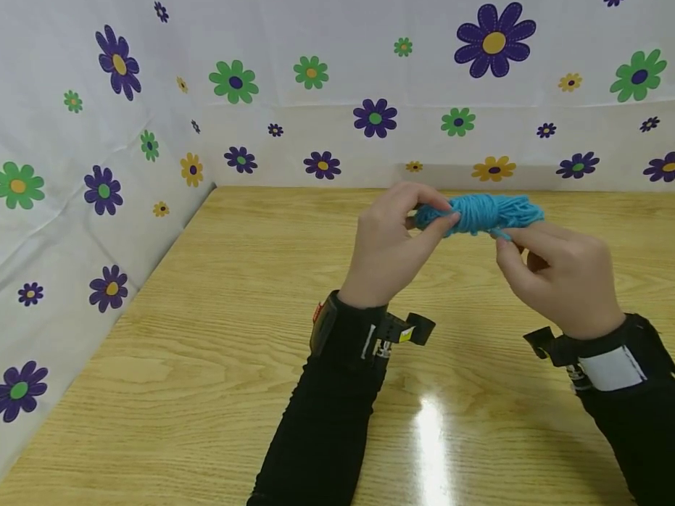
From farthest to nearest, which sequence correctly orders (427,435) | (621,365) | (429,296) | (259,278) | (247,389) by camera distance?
1. (259,278)
2. (429,296)
3. (247,389)
4. (427,435)
5. (621,365)

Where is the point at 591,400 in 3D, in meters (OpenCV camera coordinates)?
(0.210, 0.136, 0.291)

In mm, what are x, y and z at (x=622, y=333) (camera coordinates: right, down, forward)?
(210, 66, 258)

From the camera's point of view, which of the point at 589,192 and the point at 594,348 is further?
the point at 589,192

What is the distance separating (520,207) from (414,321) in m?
0.143

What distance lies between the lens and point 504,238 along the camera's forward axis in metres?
0.288

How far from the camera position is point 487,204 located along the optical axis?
30.7cm

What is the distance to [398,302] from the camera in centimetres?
50.6

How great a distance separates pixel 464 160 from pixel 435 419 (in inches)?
17.60

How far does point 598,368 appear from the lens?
25.9cm

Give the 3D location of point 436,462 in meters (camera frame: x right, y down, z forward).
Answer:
(0.097, 0.226, 0.355)

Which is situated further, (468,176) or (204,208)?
(204,208)

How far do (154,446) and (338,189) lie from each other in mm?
511

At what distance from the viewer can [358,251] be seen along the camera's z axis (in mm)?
301

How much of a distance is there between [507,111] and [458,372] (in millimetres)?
420

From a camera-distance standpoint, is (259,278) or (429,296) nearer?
(429,296)

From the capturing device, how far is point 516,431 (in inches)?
14.32

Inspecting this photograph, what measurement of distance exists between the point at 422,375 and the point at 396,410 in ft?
0.175

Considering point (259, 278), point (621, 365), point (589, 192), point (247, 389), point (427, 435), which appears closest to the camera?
point (621, 365)

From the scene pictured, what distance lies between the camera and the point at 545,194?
0.656 metres

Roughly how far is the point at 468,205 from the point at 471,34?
323mm

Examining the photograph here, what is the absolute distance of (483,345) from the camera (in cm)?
44.2

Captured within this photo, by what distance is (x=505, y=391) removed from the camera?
0.398m
